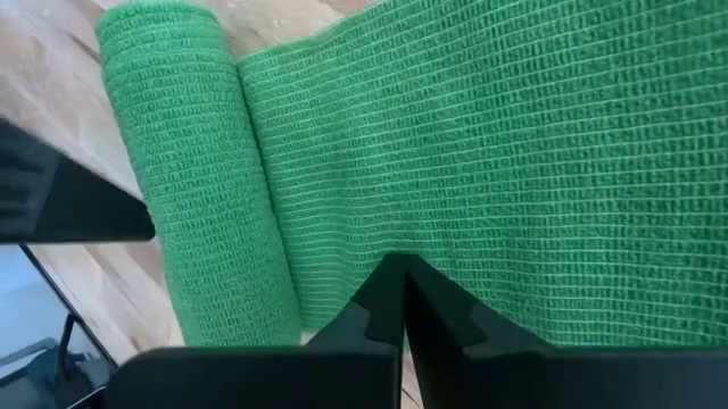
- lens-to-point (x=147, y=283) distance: 20.1 cm.
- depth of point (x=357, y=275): 11.3 cm.
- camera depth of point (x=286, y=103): 10.8 cm.
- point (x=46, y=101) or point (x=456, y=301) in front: Point (x=456, y=301).
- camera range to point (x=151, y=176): 11.1 cm.
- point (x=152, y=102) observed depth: 10.4 cm.
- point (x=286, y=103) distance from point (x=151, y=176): 4.7 cm.
